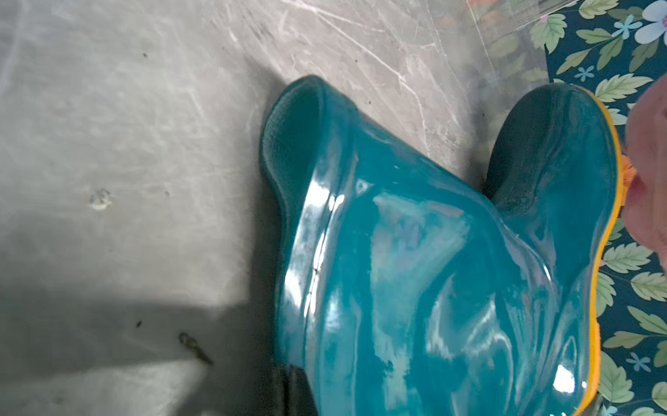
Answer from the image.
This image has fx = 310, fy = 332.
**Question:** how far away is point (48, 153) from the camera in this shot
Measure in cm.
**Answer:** 7.0

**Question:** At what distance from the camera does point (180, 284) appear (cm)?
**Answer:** 9.0

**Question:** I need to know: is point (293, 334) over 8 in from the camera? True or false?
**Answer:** False.

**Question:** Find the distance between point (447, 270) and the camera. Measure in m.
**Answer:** 0.148

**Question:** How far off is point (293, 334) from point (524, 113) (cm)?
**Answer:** 26.1

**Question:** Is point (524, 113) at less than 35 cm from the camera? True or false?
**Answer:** True.

